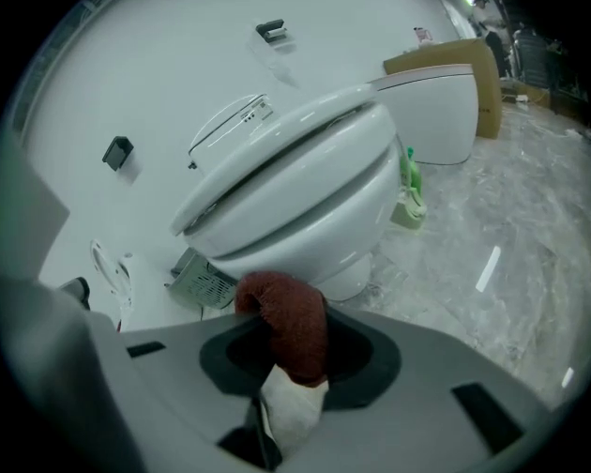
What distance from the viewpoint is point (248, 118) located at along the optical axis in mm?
422

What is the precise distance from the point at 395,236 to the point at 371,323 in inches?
19.59

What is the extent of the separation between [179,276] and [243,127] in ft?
2.17

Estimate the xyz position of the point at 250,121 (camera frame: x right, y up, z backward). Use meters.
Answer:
(-0.173, 0.427, -0.428)

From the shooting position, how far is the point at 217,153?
0.44 m

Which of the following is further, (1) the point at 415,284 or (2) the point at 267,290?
(1) the point at 415,284

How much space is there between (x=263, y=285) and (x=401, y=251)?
1.598 feet

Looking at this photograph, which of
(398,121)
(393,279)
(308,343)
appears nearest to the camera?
(308,343)

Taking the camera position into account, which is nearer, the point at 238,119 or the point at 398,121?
the point at 238,119

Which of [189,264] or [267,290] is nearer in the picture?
[267,290]

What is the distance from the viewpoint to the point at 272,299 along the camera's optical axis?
0.259 ft

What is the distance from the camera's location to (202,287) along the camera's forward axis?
0.60 metres

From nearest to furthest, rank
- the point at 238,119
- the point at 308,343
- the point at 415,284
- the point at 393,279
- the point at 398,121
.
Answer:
1. the point at 308,343
2. the point at 415,284
3. the point at 393,279
4. the point at 238,119
5. the point at 398,121

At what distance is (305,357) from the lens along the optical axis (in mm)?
68

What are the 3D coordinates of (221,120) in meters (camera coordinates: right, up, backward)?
(-0.279, 0.430, -0.406)

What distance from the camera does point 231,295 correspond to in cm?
70.1

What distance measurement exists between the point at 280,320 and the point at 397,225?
565 mm

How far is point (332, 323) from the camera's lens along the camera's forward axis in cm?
7.3

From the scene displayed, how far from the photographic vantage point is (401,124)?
1.713 ft

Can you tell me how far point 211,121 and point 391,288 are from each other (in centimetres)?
83.6

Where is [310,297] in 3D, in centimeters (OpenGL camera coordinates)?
(0.9, -3.6, -8.0)

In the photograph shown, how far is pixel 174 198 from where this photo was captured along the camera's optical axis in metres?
0.72

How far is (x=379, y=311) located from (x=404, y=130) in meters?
0.89
